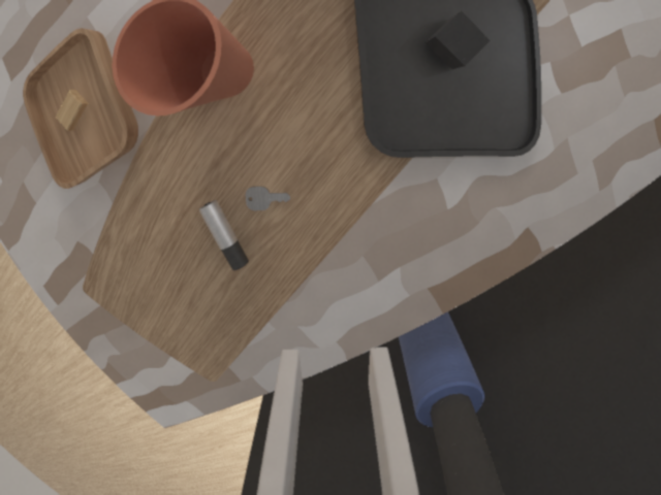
I'm trying to tell which is farther from the camera, the cup at (178, 59) or the battery at (224, 235). That would be the battery.
I'm trying to tell which is farther from the camera, the block at (71, 109) or the spot at pixel (93, 332). That would be the spot at pixel (93, 332).
I'm trying to tell which is farther from the camera, the key at (263, 197) or the tray at (440, 95). That would be the key.
